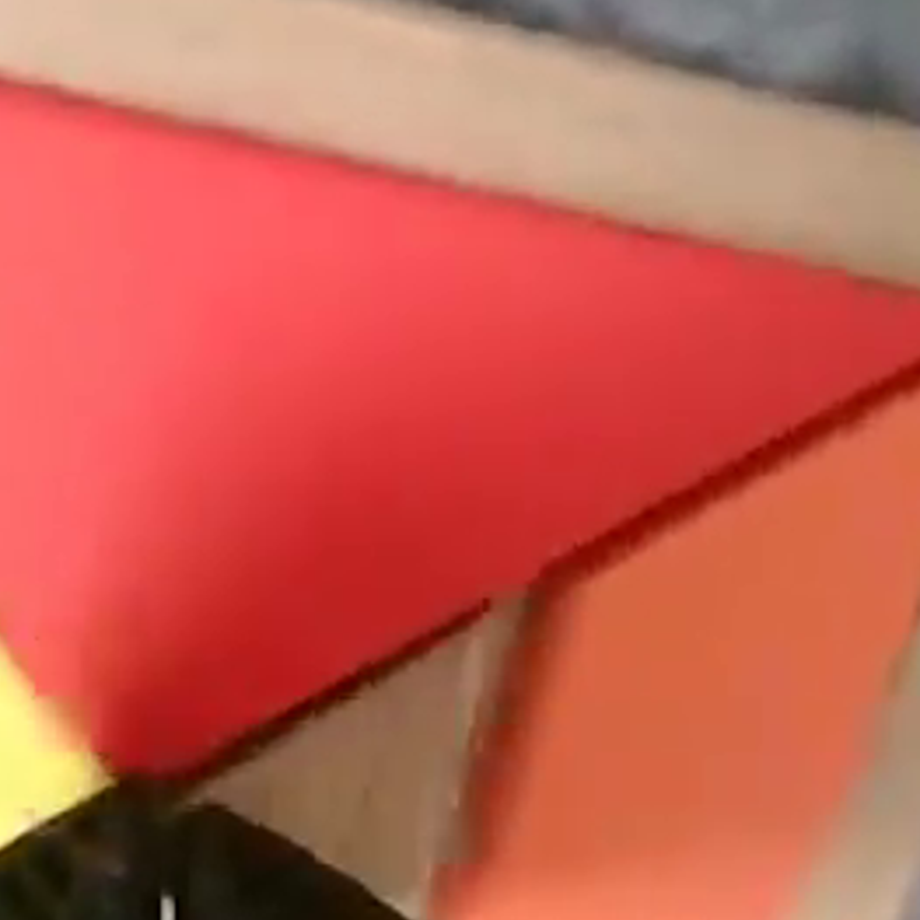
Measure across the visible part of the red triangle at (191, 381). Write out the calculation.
True size ≈ 5.1 cm
Endpoints: (104, 753), (248, 140)
Size in pixels = √((248 - 104)² + (753 - 140)²) = 630 px
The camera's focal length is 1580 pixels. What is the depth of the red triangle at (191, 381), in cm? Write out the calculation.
Depth = focal length · true size / size in pixels = 1580 · 5.1 / 630 = 12.8 cm
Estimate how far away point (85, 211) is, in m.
0.114
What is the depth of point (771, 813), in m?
0.131
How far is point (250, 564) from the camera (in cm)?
12.5
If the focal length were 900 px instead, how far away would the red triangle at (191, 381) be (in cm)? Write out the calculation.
Depth = focal length · true size / size in pixels = 900 · 5.1 / 630 = 7.3 cm
